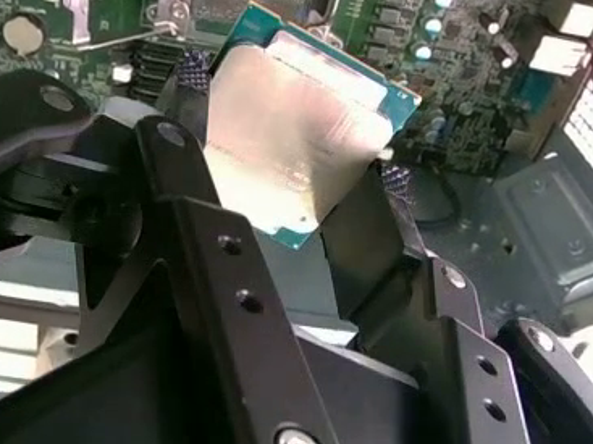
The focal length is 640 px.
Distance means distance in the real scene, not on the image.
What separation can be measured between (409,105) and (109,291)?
0.265 ft

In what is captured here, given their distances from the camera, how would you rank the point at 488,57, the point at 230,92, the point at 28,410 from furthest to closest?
the point at 488,57 > the point at 230,92 > the point at 28,410

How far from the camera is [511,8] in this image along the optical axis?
0.329 metres

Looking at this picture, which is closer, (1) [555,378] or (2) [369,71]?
(1) [555,378]

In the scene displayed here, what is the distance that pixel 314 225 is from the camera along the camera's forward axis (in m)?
0.163

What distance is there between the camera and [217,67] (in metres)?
0.139

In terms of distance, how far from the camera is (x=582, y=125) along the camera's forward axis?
1.043 feet

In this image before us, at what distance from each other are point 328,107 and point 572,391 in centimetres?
7.2

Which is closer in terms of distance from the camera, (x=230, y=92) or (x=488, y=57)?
(x=230, y=92)

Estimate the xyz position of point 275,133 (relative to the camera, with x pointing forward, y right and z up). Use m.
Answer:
(0.145, -0.005, 0.020)

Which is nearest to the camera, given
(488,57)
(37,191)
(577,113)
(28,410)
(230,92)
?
(28,410)

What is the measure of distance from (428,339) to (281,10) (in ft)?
0.817

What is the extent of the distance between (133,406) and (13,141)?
43 millimetres

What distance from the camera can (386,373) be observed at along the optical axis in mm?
94

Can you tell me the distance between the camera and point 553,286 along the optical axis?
27.9cm

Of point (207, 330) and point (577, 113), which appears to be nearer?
point (207, 330)

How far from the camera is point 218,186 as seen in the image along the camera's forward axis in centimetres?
15.4

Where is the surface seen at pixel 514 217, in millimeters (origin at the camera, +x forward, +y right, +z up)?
(318, 104, 3)

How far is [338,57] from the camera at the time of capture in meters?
0.140

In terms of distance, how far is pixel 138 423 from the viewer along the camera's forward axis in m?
0.065

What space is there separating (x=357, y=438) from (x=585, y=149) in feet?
0.897

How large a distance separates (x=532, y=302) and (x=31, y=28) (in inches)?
10.68

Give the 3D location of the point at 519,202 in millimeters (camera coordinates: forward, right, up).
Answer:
(322, 107, 10)
